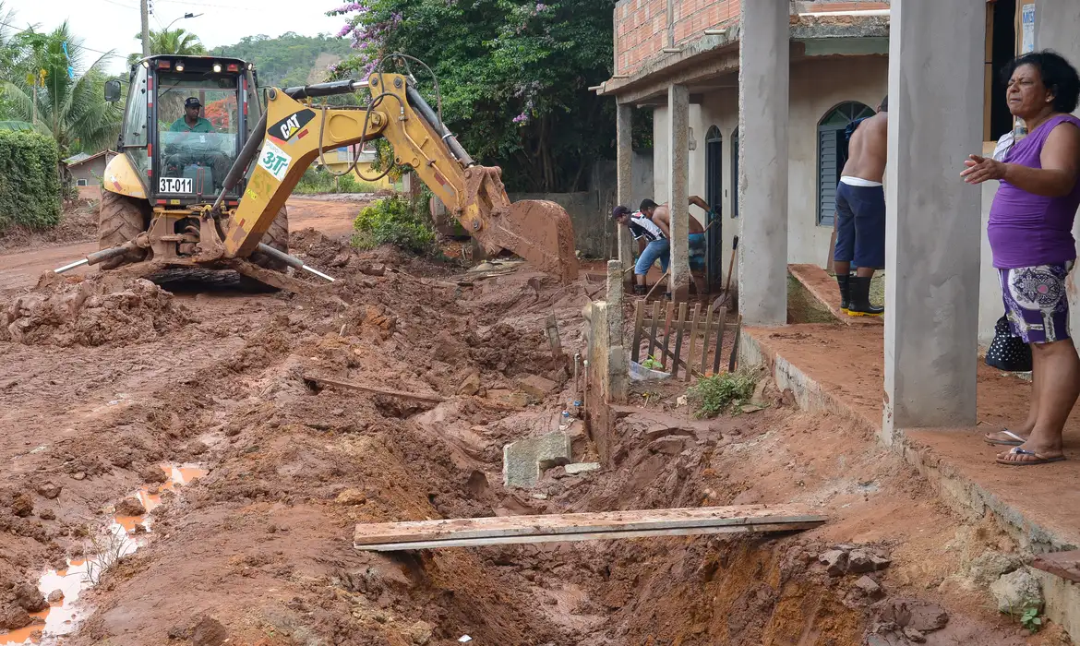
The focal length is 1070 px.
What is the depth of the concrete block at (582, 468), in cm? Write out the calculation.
Opposite edges: (565, 471), (600, 465)
Real size: about 28.4 cm
Apparent size = sqrt((600 - 565)^2 + (471 - 465)^2) = 36 px
Distance = focal length * real size / apparent size = 1070 * 28.4 / 36 = 844.1 cm
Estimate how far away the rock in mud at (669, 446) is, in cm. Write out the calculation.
Opposite edges: (648, 445), (686, 446)
Real size: about 26.1 cm
Apparent size = sqrt((686 - 648)^2 + (446 - 445)^2) = 38 px
Distance = focal length * real size / apparent size = 1070 * 26.1 / 38 = 734.9 cm
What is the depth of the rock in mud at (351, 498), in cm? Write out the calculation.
Opposite edges: (335, 498), (366, 498)
Real size: about 17.4 cm
Apparent size = 366 - 335 = 31 px
Distance = focal length * real size / apparent size = 1070 * 17.4 / 31 = 600.6 cm
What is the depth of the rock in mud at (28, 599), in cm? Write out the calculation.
Opposite edges: (19, 584), (39, 612)
Real size: about 15.4 cm
Apparent size = sqrt((39 - 19)^2 + (612 - 584)^2) = 34 px
Distance = focal length * real size / apparent size = 1070 * 15.4 / 34 = 484.6 cm
